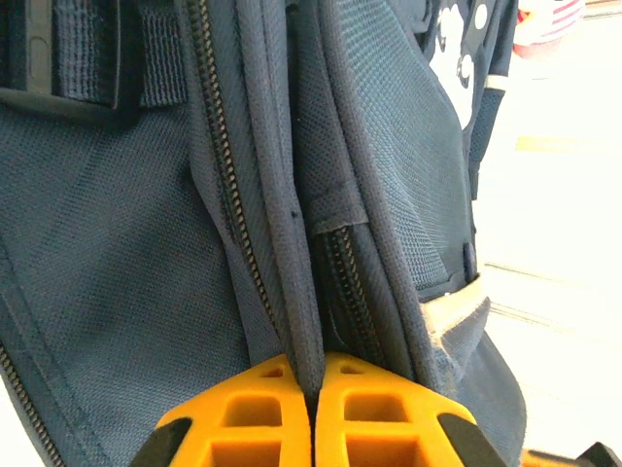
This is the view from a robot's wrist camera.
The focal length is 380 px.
the surface at [591, 434] to the surface at [390, 335] dist: 71 cm
the surface at [113, 386] depth estimate: 11 cm
measured depth of the surface at [390, 335]: 8 cm
closer to camera (the surface at [347, 257] vs the surface at [591, 434]): The surface at [347, 257]
the surface at [600, 295] → the surface at [331, 63] length: 69 cm
dist the surface at [113, 386] to the surface at [347, 257]: 8 cm
depth at the surface at [331, 63]: 7 cm
